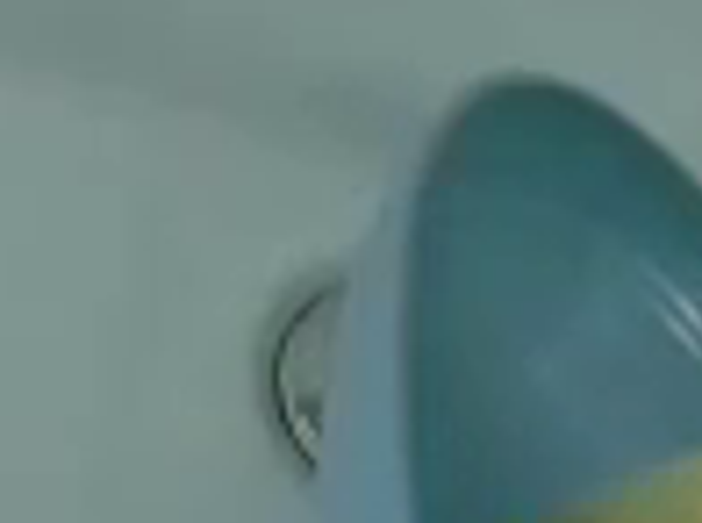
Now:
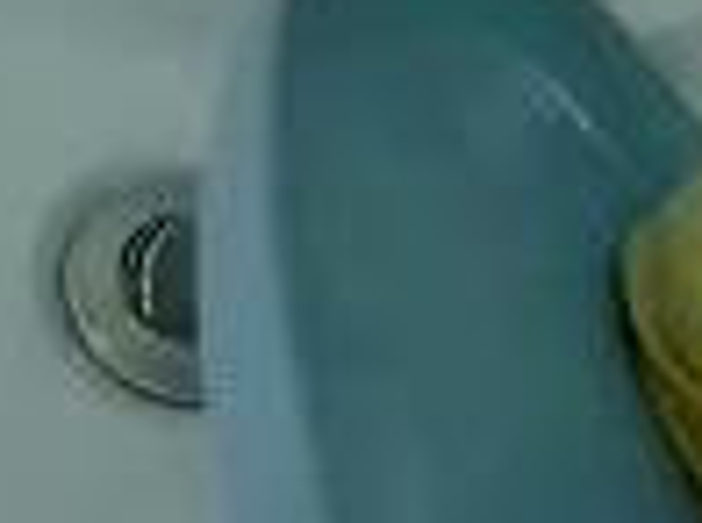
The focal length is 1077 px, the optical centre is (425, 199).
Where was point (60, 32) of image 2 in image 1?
[293, 129]
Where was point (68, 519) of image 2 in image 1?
out of view
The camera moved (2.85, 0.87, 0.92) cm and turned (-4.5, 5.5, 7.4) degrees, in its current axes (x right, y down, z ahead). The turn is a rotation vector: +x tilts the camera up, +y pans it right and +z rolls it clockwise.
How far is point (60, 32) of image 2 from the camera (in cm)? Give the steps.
Match in image 1: (293, 129)
Lens distortion: too large to triangulate
Depth by eye ≈ 26.9 cm
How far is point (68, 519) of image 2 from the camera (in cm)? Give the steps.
Match in image 1: out of view, so can't triangulate
Depth by eye ≈ 22.1 cm
